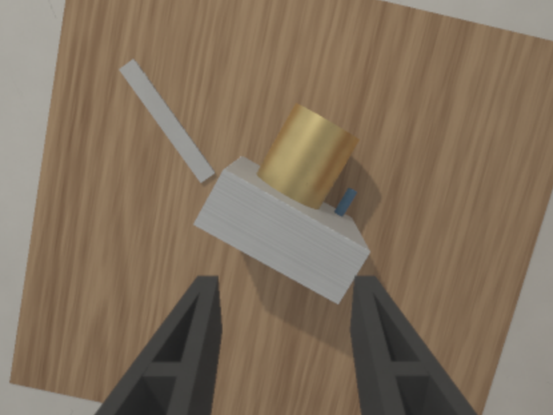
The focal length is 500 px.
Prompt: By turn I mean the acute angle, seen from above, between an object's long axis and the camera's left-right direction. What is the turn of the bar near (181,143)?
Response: 55 deg.

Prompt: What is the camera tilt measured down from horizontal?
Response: 80 deg.

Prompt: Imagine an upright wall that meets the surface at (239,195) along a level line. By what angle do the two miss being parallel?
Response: 90 deg.

